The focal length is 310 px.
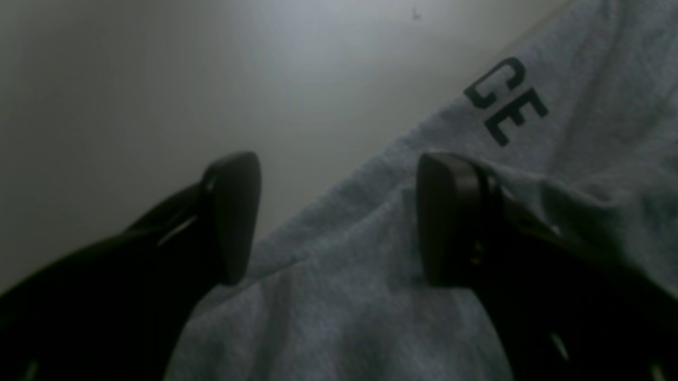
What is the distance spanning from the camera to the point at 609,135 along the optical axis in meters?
0.153

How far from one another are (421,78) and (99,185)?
7.00 inches

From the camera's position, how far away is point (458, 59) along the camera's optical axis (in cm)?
16.3

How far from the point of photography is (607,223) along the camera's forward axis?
5.26 inches

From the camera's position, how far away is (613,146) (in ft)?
0.499

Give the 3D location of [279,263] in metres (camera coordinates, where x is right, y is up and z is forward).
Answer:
(-0.030, -0.037, 0.160)

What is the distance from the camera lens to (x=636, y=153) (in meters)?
0.149

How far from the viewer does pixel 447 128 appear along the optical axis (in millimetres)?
159

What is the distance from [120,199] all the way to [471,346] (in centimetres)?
19.1

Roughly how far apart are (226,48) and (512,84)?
0.487ft

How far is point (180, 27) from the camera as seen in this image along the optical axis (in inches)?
6.67

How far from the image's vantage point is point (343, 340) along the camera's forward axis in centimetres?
15.1

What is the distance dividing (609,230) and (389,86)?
4.79 inches

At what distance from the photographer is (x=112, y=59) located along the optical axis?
16.9 centimetres

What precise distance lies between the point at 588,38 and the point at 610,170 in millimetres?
68

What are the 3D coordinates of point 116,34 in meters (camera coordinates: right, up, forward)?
(-0.120, 0.084, 0.170)

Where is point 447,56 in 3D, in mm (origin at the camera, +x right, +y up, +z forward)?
(57, 71, 164)

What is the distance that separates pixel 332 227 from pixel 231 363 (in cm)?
8.3
